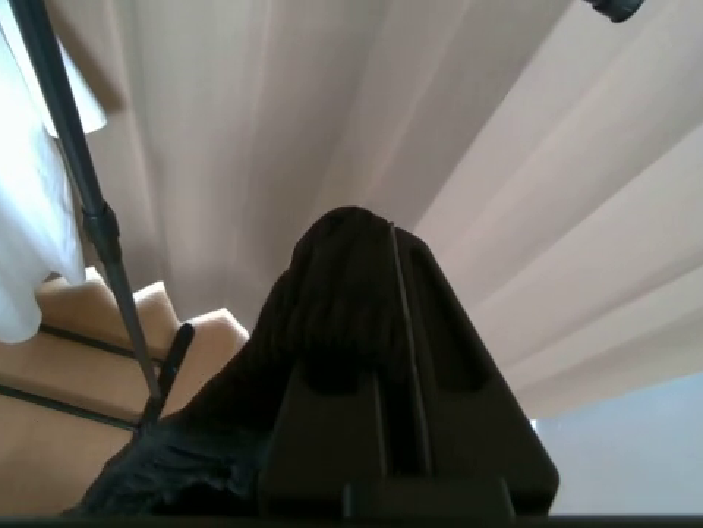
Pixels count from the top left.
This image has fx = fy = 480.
I need to know which of the spot at pixel [232, 46] and the spot at pixel [43, 307] is farther from the camera. Use a full sentence.
Answer: Depth comparison of the spot at pixel [232, 46] and the spot at pixel [43, 307]: the farther is the spot at pixel [43, 307].
is the spot at pixel [683, 349] behind the spot at pixel [24, 390] depth-wise
Answer: Nope
Estimate, in the real 3D scene, the distance from the spot at pixel [489, 226] to the spot at pixel [232, 46]. Answer in inches. Round it. Use a full sentence.
Answer: The spot at pixel [489, 226] and the spot at pixel [232, 46] sit about 17 in from each other.
Does the spot at pixel [489, 226] lie beyond 43 in of the camera?
Answer: Nope
Quick one: depth of the spot at pixel [191, 63]? Answer in inches. Round it. Use a full sentence.
Answer: The spot at pixel [191, 63] has a depth from the camera of 22 in.
How far does the camera sit from the spot at pixel [548, 358]? Answer in inches. Round it. Answer in a sentence.
Answer: The distance between the camera and the spot at pixel [548, 358] comes out to 41 in.
